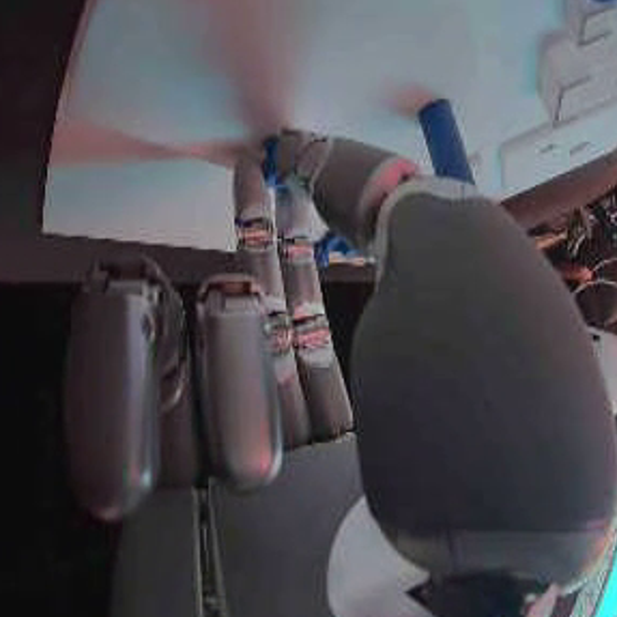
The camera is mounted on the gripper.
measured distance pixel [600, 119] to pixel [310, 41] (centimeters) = 23.7
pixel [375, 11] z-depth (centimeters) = 7.0
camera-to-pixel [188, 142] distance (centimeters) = 10.8
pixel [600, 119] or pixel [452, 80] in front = pixel [452, 80]
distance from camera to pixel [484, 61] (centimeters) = 9.1
